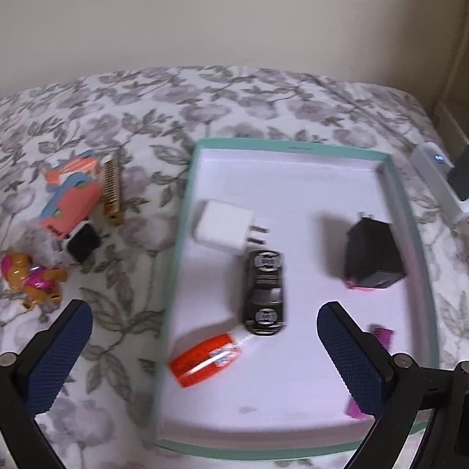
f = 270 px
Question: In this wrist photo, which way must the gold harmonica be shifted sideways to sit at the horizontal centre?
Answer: Right.

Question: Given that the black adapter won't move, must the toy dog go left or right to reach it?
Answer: Right.

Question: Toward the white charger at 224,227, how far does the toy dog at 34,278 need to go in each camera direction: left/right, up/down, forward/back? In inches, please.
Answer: Right by 7.1 inches, up by 2.0 inches and forward by 0.2 inches.

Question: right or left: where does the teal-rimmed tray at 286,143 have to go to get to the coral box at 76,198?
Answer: Left.

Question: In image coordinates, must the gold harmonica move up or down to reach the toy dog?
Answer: Down.

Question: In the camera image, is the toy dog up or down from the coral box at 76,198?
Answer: Down.

